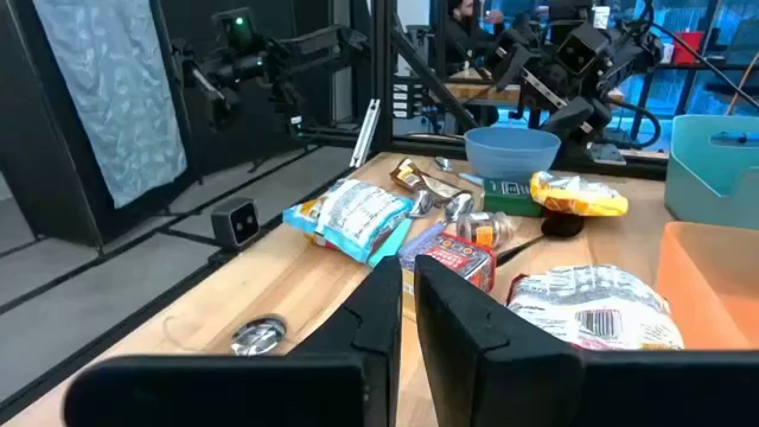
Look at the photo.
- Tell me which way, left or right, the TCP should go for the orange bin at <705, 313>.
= right
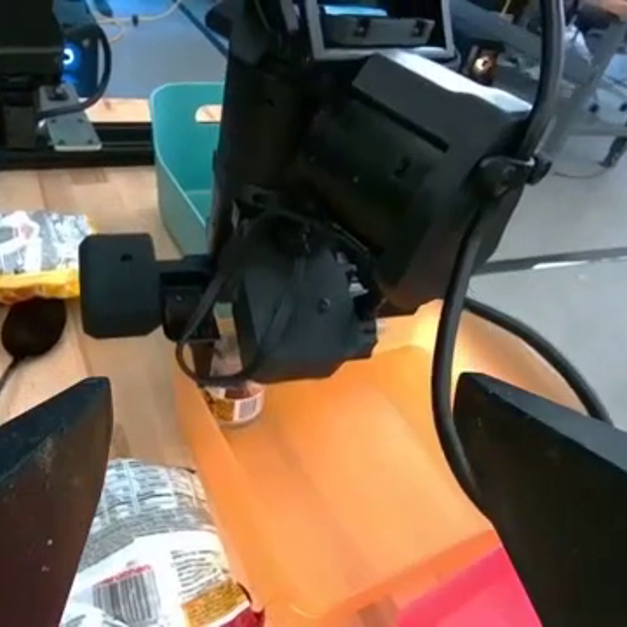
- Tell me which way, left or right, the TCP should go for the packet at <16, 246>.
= left
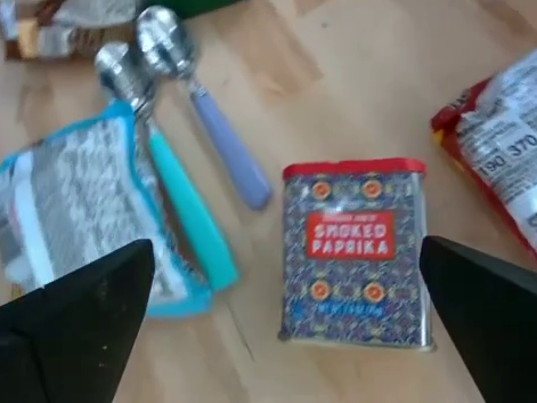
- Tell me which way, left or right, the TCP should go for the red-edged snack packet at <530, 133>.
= right
